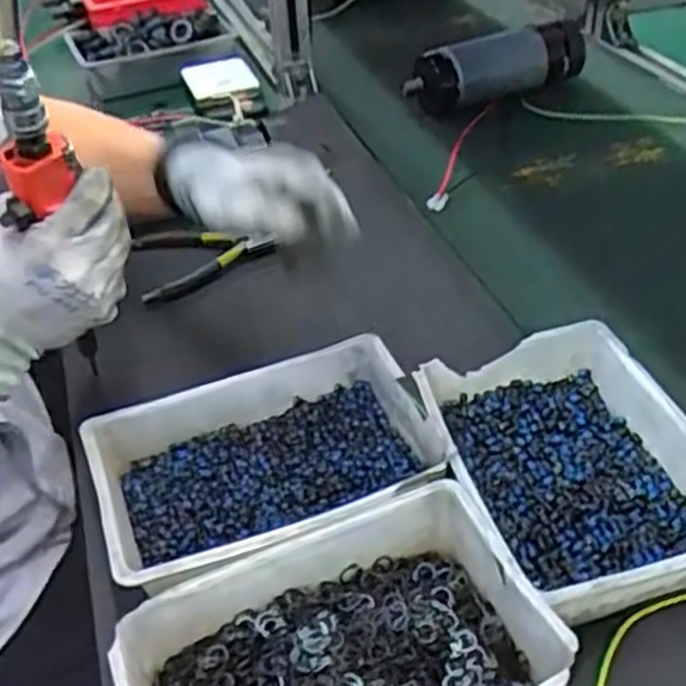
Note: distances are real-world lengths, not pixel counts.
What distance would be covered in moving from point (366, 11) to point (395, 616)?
1213 millimetres

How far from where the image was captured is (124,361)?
2.621ft

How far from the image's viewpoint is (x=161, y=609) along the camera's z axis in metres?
0.440

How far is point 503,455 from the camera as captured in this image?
56.2 cm

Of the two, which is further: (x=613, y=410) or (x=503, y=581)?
(x=613, y=410)

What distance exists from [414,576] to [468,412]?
14.7 centimetres

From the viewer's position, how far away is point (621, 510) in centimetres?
51.2

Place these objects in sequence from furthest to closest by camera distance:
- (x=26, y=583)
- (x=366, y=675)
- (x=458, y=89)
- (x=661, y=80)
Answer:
1. (x=661, y=80)
2. (x=458, y=89)
3. (x=26, y=583)
4. (x=366, y=675)

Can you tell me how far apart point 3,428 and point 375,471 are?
14.48 inches

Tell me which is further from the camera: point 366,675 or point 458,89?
point 458,89

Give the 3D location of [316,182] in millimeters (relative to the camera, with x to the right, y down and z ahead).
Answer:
(-16, -97, 523)

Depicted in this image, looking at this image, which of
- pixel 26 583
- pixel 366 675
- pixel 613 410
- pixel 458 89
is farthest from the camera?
pixel 458 89

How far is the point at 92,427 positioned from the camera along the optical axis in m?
0.558

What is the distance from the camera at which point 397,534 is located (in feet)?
1.596

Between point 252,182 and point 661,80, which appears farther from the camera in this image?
point 661,80

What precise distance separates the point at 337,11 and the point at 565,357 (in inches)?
39.23

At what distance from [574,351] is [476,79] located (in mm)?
551

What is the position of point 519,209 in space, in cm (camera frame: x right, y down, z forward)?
(18.0, -13.7, 87.7)

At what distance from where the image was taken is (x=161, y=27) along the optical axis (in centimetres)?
114.9

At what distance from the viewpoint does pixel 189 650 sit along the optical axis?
1.503 ft

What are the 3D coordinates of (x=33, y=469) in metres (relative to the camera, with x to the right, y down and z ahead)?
(-0.277, 0.114, 0.772)

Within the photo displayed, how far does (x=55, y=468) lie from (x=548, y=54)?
0.761 metres

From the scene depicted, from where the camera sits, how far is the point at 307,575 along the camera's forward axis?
471 millimetres
